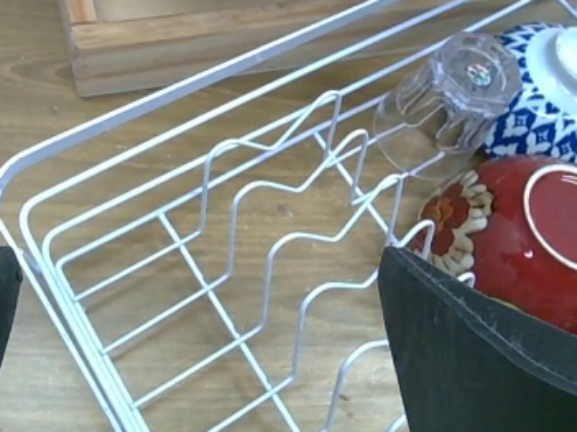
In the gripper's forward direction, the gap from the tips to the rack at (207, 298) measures 9.7 cm.
